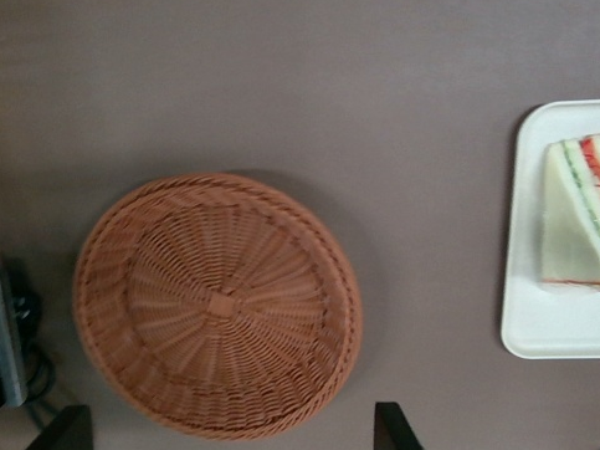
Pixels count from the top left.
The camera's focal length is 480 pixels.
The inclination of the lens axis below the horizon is 74 deg.
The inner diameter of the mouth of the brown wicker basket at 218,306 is 274 mm.
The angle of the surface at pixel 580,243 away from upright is 8 deg.
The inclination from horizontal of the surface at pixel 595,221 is 47 deg.
